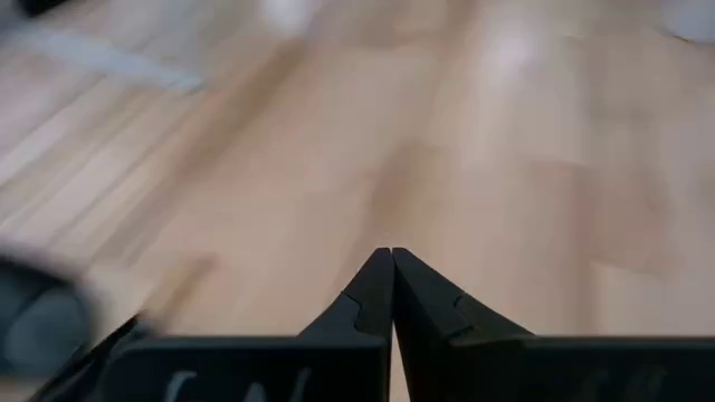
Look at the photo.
Of the surface at column 32, row 252 and the surface at column 608, row 115, the one with the larger depth is the surface at column 608, row 115.
The estimated depth of the surface at column 381, row 201 from the camera is 10 inches.
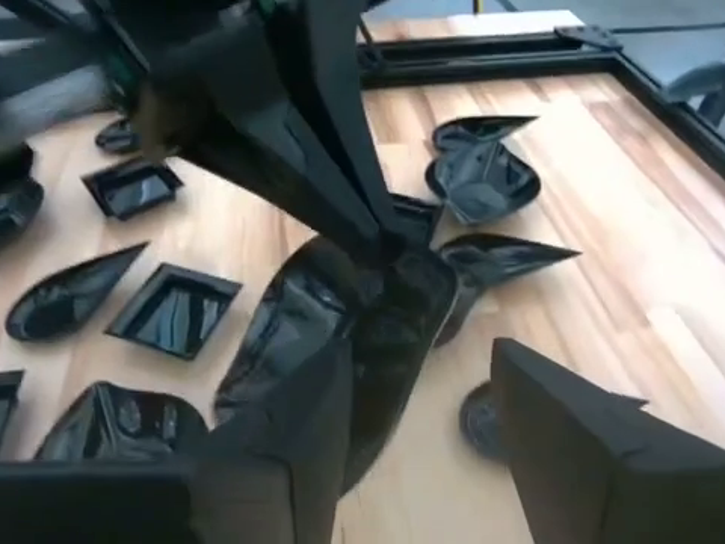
Of the surface at column 660, row 34 and the surface at column 526, row 425, the one with the larger depth is the surface at column 660, row 34.
The estimated depth of the surface at column 349, row 215 from the camera is 6 inches.
